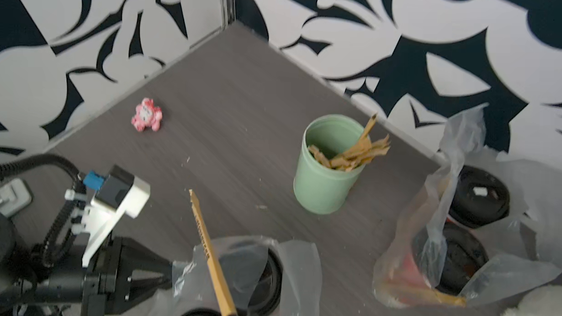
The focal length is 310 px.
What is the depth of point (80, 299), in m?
0.320
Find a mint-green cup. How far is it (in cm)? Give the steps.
Position in the image: (321, 186)
Edge pixels: (321, 214), (341, 115)
Apparent span = √((341 - 321)² + (214 - 115)²) = 101 px
True span ≈ 17.5 cm
Distance = focal length · true span / apparent span = 310 · 17.5 / 101 = 53.7 cm
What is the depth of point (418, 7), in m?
0.540
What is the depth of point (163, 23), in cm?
79.8
